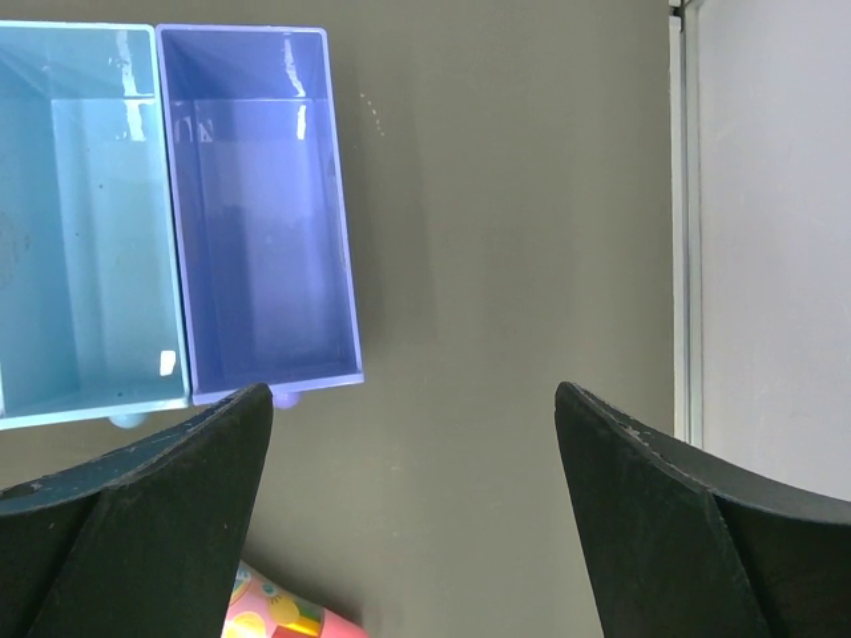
By how much should the gripper move forward to bring its tips level with the end light blue bin at (89, 299) (cm)? -> 11.1
Quick one: is the end light blue bin at (89, 299) leftward of the tool tip? Yes or no? -> yes
